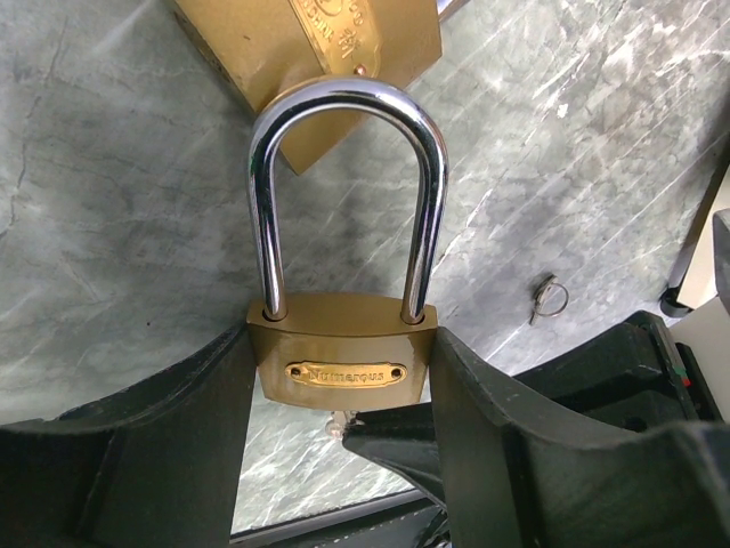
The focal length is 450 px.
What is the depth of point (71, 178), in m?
0.096
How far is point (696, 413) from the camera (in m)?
0.135
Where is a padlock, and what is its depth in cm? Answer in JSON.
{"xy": [333, 351], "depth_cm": 12.9}
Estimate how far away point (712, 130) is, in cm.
28.4
